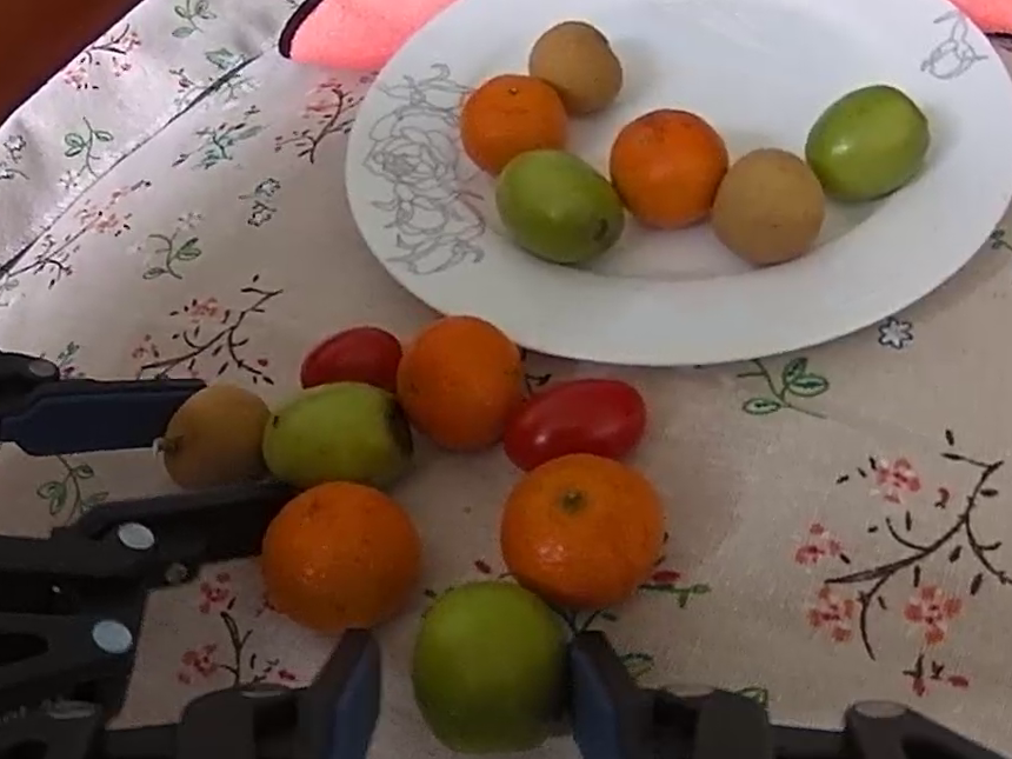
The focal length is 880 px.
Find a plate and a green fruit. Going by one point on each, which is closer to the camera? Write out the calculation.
Plate: at (739, 28), depth ≈ 26.1 cm
Green fruit: at (563, 208), depth ≈ 21.0 cm
Comparison: 21.0 < 26.1
Closer: green fruit
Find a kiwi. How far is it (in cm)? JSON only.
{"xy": [576, 60], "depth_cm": 23.9}
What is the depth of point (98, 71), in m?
0.35
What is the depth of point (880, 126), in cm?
19.2
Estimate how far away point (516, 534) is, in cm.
16.7
